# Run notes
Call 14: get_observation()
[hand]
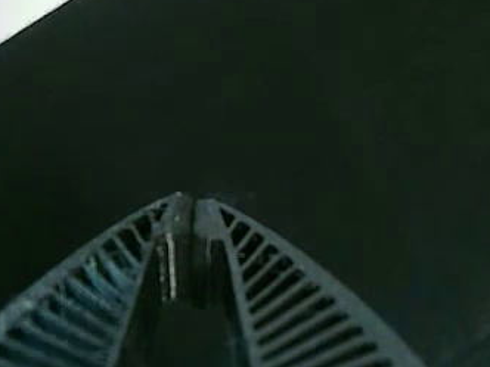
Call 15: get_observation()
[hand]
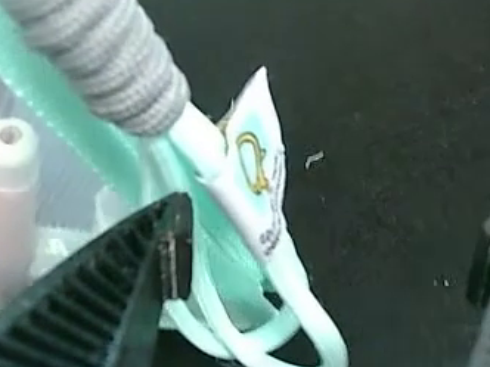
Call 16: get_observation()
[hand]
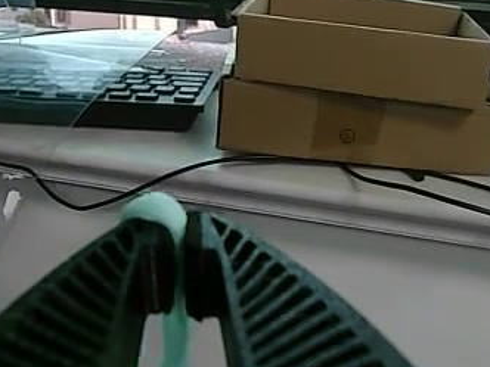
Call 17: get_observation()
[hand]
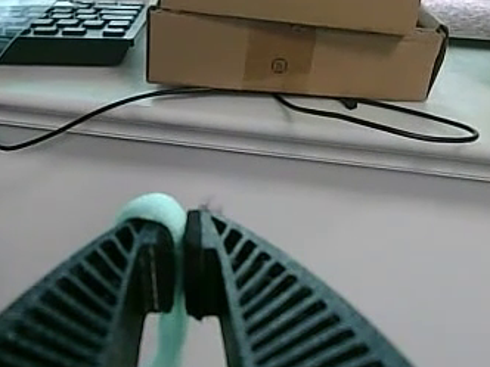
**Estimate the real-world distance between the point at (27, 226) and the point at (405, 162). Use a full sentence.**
The segment joining the point at (27, 226) and the point at (405, 162) has a length of 24.4 cm.

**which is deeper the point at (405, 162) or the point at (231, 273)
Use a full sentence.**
Between the point at (231, 273) and the point at (405, 162), the one that lies farther from the camera is the point at (405, 162).

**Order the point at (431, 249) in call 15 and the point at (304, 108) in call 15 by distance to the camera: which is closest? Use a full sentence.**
For the point at (431, 249) in call 15 versus the point at (304, 108) in call 15, closer to the camera is the point at (431, 249) in call 15.

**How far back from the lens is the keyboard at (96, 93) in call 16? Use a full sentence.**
Relative to the camera, the keyboard at (96, 93) in call 16 sits at a depth of 43.1 cm.

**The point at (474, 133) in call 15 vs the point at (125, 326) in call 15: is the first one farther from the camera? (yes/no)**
yes

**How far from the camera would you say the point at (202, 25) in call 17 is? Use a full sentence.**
Along the camera's viewing axis, the point at (202, 25) in call 17 is 35.1 cm out.

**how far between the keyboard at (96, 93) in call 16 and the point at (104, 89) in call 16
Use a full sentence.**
distance from the keyboard at (96, 93) in call 16 to the point at (104, 89) in call 16 is roughly 0.7 cm

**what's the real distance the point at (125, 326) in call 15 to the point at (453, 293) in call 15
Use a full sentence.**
A straight line from the point at (125, 326) in call 15 to the point at (453, 293) in call 15 would be 15.6 cm long.

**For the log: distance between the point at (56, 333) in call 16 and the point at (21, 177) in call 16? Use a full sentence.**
The point at (56, 333) in call 16 and the point at (21, 177) in call 16 sit about 34.0 cm from each other.

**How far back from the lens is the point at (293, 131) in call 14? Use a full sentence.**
The camera is separated from the point at (293, 131) in call 14 by 37.1 cm.

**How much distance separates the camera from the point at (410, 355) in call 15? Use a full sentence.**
The distance between the lens and the point at (410, 355) in call 15 is 22.1 cm.

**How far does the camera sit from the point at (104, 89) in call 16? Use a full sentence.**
The distance between the lens and the point at (104, 89) in call 16 is 43.6 cm.

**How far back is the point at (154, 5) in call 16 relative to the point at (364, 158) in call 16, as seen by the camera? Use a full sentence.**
The additional distance from the camera to the point at (154, 5) in call 16, beyond the point at (364, 158) in call 16, is 31.5 cm.

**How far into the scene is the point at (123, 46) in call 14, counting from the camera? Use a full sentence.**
In camera coordinates, the point at (123, 46) in call 14 has a depth of 41.3 cm.

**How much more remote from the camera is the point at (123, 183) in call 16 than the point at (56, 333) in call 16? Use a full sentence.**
From the camera, the point at (123, 183) in call 16 is more distant than the point at (56, 333) in call 16 by 29.9 cm.

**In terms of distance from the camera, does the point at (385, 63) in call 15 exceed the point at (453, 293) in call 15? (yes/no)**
yes

